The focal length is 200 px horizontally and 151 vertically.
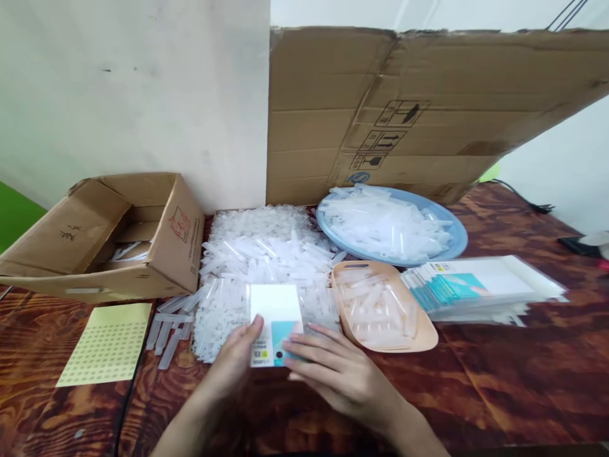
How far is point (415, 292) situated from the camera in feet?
1.43

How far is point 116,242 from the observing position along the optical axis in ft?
1.47

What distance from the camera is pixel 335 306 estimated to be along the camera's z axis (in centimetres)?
42.5

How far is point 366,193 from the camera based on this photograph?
0.60 meters

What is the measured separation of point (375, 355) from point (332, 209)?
41.0cm

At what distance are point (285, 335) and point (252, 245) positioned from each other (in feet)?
0.82

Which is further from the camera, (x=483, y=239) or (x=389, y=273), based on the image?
(x=483, y=239)

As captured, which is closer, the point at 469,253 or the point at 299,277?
the point at 299,277

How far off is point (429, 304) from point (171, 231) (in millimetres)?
500

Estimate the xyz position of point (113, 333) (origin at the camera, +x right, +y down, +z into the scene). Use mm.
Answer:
(-380, 281, 329)

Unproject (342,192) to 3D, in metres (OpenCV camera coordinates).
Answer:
(0.100, -0.133, 0.587)

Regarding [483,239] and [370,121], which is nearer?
[370,121]

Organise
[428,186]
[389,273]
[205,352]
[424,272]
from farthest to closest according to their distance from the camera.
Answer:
[428,186] → [389,273] → [424,272] → [205,352]

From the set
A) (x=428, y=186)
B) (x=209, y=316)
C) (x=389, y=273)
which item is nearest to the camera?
(x=209, y=316)

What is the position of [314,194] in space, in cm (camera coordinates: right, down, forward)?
(2.8, -14.6, 64.9)

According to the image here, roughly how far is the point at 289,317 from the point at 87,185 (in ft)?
1.77

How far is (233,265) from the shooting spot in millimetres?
435

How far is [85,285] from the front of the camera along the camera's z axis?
0.22 metres

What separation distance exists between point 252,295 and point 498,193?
1.04 metres

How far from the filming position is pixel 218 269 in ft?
1.46

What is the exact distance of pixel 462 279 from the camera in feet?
1.39

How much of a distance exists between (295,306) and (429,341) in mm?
252

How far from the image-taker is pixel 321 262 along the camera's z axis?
1.548 ft
